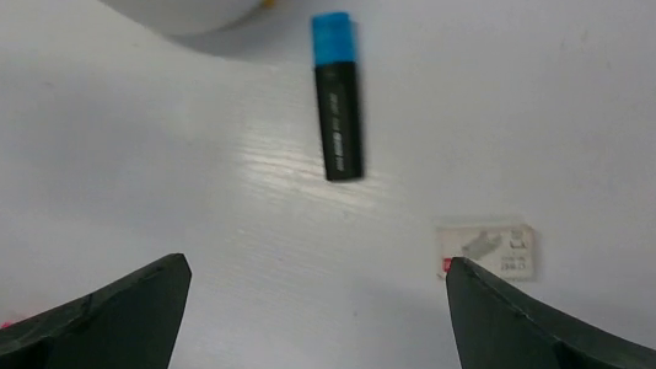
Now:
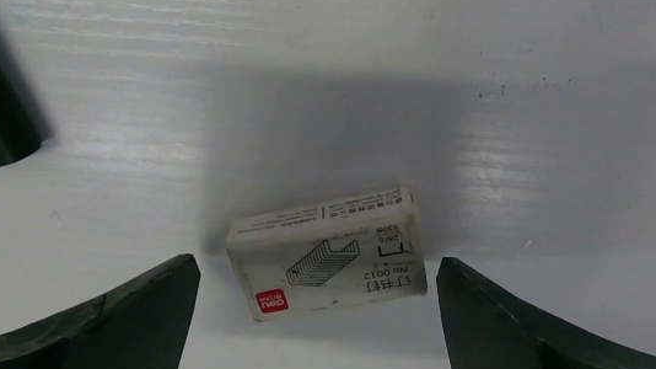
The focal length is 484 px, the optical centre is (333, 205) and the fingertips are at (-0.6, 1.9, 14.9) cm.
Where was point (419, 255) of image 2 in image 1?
[531, 250]
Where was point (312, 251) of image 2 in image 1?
[478, 237]
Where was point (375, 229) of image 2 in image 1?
[511, 230]
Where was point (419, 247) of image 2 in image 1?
[531, 246]
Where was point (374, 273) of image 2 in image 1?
[506, 258]
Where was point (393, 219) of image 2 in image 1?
[520, 229]
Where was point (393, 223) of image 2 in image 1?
[520, 230]
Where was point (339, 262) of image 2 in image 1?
[490, 247]
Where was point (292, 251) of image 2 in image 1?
[468, 235]
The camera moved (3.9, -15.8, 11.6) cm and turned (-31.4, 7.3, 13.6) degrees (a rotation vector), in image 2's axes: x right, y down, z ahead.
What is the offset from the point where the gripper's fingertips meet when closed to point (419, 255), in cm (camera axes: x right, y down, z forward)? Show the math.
In image 1: (531, 250)
Lens distortion: small
Corrected for the turn = (531, 250) rotated by (31.4, -7.3, -13.6) degrees = (454, -73)
Disparity in y = -73 − 255 = -328 px
Pixels from centre = -73 − 205 = -278 px
Depth = (focal length × move down − pixels from centre × move ahead) / disparity = (484 × (-15.8) − (-278) × 11.6) / (-328) = (-7647.2 − (-3224.8)) / (-328) = -4422.4 / (-328) = 13.5 cm
Right of the camera = (x − centre x) × depth / focal length = (419 − 333) × 13.5 / 484 = 2.4 cm
Down from the camera = (y − centre y) × depth / focal length = (255 − 205) × 13.5 / 484 = 1.4 cm
Offset = (right, down, depth) − fingertips = (2.4, 1.4, 13.5) − (-0.6, 1.9, 14.9) = (3.0, -0.5, -1.4) cm
Would closing now pinch that exact spot? maybe
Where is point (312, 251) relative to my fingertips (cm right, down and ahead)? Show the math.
In image 1: (478, 237)
Lens distortion: small
Corrected for the turn = (478, 237) rotated by (31.4, -7.3, -13.6) degrees = (397, -76)
Disparity in y = -76 − 251 = -327 px
Pixels from centre = -76 − 205 = -281 px
Depth = (focal length × move down − pixels from centre × move ahead) / disparity = (484 × (-15.8) − (-281) × 11.6) / (-327) = (-7647.2 − (-3259.6)) / (-327) = -4387.6 / (-327) = 13.4 cm
Right of the camera = (x − centre x) × depth / focal length = (312 − 333) × 13.4 / 484 = -0.6 cm
Down from the camera = (y − centre y) × depth / focal length = (251 − 205) × 13.4 / 484 = 1.3 cm
Offset = (right, down, depth) − fingertips = (-0.6, 1.3, 13.4) − (-0.6, 1.9, 14.9) = (0.0, -0.6, -1.5) cm
Would closing now pinch that exact spot? maybe
